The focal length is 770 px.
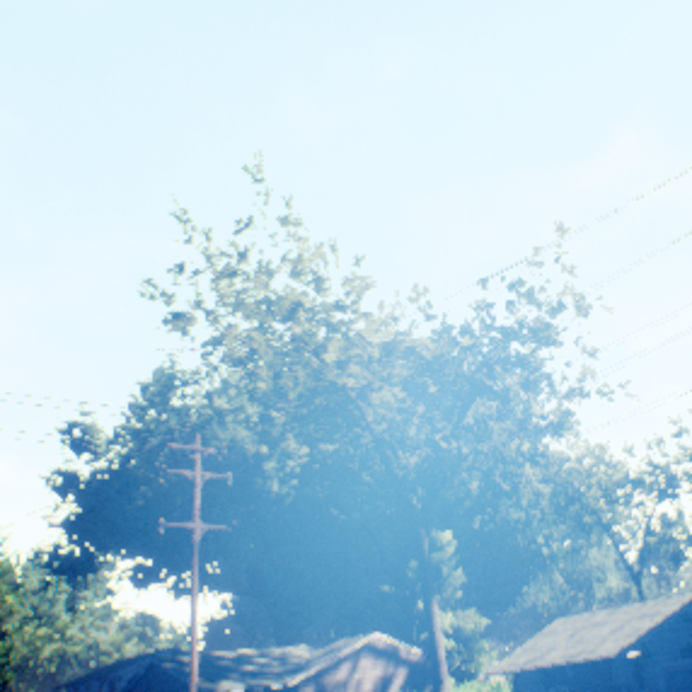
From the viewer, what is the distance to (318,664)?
142 ft

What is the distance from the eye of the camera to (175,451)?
7517cm

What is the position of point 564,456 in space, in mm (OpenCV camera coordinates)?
(15066, 7674, 50677)

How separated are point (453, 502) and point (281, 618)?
69.1 ft

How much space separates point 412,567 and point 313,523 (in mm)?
9302

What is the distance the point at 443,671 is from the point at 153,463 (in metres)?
42.1

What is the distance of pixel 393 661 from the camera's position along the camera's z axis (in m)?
47.1

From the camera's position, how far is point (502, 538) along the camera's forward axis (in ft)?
236

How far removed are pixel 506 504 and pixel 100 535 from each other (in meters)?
39.1

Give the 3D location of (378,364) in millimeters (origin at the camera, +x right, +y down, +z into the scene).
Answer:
(1957, 1046, 39352)

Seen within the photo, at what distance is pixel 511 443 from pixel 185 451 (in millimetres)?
38609

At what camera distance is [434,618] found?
37.1 metres

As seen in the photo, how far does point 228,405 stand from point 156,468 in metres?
8.32

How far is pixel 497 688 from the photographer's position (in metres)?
42.7

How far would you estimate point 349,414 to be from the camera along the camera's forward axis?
134 ft

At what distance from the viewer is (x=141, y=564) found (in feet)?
240

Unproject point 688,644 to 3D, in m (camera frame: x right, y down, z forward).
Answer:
(11.52, 10.15, 24.16)

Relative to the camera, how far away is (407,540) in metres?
67.7
